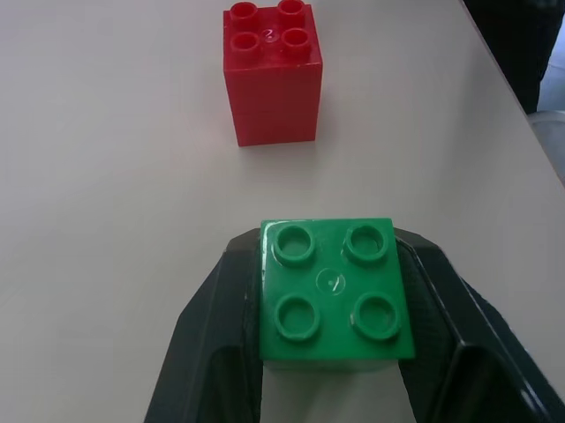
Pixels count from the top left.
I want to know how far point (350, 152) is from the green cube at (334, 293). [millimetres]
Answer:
76mm
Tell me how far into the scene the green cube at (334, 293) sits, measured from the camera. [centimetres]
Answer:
7.3cm
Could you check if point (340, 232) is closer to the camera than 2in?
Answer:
no
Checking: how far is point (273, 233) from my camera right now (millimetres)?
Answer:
80mm
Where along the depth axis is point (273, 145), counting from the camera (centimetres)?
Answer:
14.0cm
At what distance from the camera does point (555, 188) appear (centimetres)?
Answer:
12.6cm
